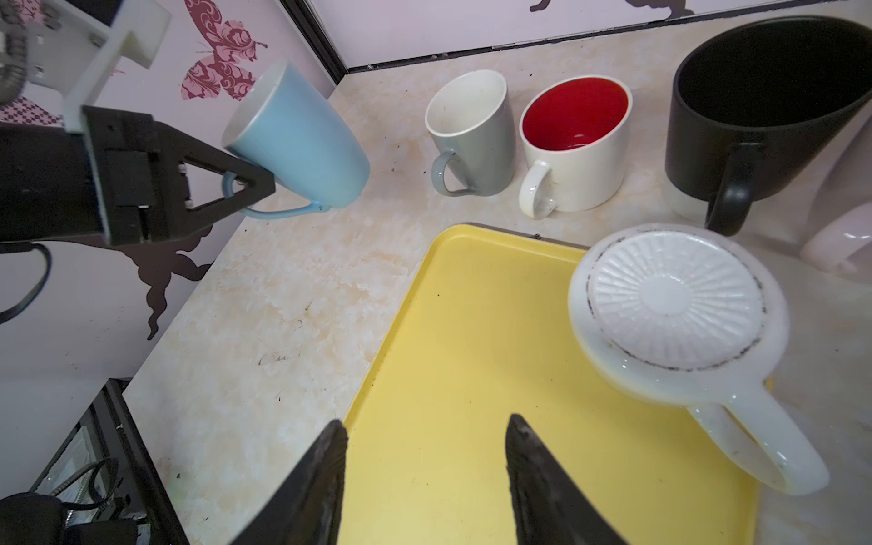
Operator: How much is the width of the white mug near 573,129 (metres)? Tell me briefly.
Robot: The white mug near 573,129 is approximately 0.080 m in width.
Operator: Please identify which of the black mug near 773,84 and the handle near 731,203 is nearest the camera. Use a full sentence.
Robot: Of the black mug near 773,84 and the handle near 731,203, the camera is closer to the handle.
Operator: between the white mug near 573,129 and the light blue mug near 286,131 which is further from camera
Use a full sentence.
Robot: Of the pair the white mug near 573,129 and the light blue mug near 286,131, the one farther out is the white mug.
